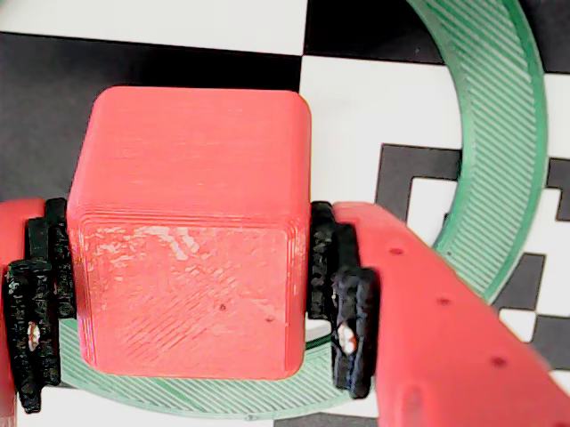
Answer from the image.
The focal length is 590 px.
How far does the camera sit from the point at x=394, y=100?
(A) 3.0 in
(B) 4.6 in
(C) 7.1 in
(B)
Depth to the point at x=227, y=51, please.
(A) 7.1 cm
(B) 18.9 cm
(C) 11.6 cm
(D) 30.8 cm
(C)
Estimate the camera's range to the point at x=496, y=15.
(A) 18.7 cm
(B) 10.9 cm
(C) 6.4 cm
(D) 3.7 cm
(B)
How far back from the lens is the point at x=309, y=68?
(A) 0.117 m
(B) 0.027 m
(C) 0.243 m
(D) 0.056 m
(A)
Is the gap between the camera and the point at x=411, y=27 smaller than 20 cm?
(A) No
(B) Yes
(B)
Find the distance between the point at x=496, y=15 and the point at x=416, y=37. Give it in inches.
0.6 in
